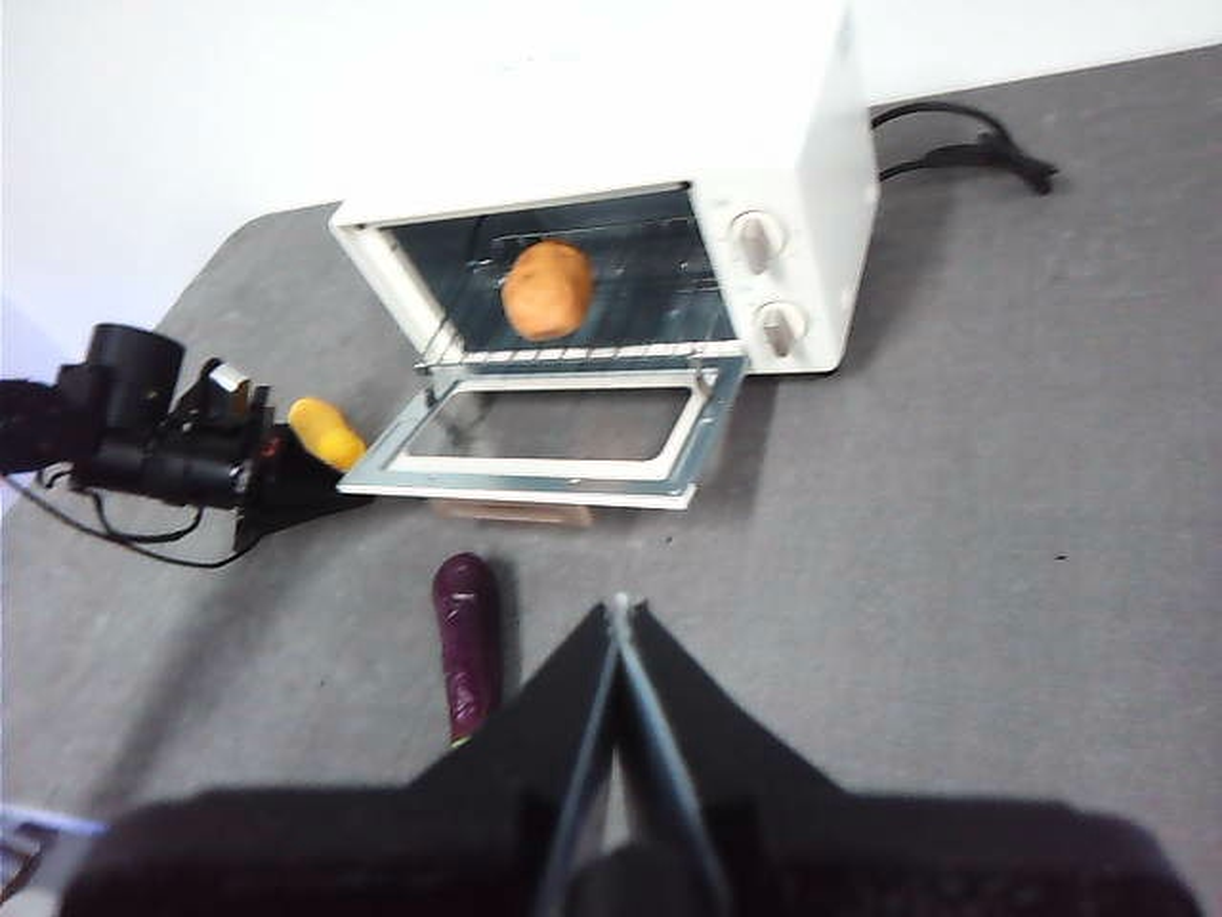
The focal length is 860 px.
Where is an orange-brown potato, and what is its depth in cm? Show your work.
Location: (548, 285)
Edges: (526, 336), (572, 245)
Span in pixels = sqrt((572 - 526)**2 + (336 - 245)**2) = 102 px
Physical span ~ 7.7 cm
Depth = focal length * physical span / span in pixels = 860 * 7.7 / 102 = 64.9 cm
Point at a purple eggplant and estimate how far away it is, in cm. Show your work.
Location: (464, 597)
Edges: (442, 651), (498, 643)
Span in pixels = sqrt((498 - 442)**2 + (651 - 643)**2) = 57 px
Physical span ~ 3.8 cm
Depth = focal length * physical span / span in pixels = 860 * 3.8 / 57 = 57.3 cm
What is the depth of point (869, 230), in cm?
68.7
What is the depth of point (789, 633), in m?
0.54
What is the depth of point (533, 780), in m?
0.08
